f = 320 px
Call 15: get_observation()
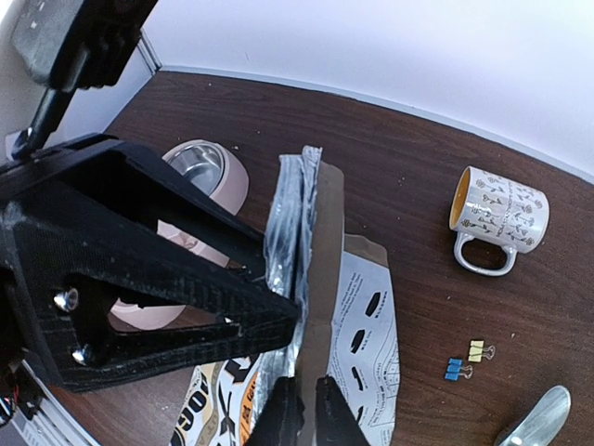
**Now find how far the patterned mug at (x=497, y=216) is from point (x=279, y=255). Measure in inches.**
About 13.0 inches

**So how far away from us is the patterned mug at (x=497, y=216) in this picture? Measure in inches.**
About 12.9 inches

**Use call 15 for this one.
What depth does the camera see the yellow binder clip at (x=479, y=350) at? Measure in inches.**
About 12.7 inches

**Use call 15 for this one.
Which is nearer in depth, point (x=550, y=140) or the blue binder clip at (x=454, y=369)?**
The blue binder clip at (x=454, y=369)

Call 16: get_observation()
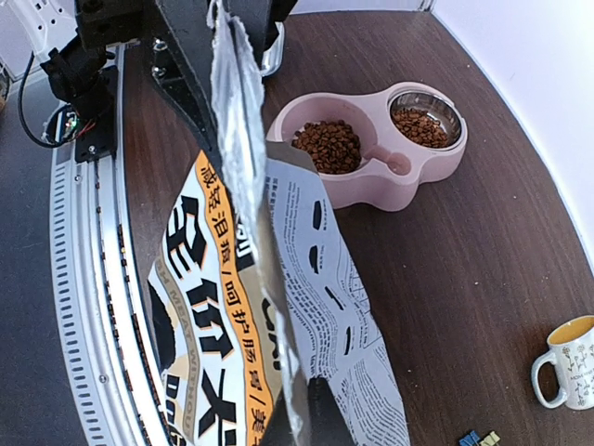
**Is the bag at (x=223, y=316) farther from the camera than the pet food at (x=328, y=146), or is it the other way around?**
The pet food

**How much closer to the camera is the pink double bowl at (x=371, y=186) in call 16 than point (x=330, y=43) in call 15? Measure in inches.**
4.5 inches

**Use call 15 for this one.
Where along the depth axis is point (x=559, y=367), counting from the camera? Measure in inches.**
About 11.5 inches

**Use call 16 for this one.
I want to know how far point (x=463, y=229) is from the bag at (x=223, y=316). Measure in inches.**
About 15.1 inches

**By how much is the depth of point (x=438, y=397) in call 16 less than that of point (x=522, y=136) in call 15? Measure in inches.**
5.3 inches

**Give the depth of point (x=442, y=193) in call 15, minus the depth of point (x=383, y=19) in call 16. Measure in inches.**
-5.5 inches

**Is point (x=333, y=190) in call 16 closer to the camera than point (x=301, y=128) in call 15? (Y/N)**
Y

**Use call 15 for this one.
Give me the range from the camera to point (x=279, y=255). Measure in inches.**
About 4.0 inches

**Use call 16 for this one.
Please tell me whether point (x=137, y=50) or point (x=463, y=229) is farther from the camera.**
Point (x=137, y=50)

